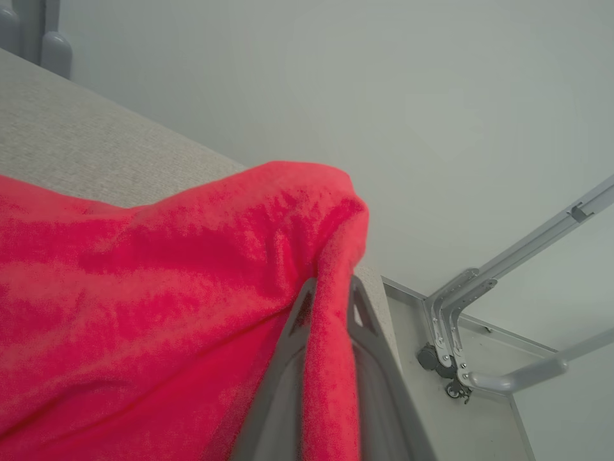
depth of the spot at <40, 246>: 12.7 centimeters.
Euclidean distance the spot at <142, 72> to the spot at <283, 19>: 24.0 centimeters.
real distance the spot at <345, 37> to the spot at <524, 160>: 39.5 centimeters.
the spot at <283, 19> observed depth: 47.3 centimeters.
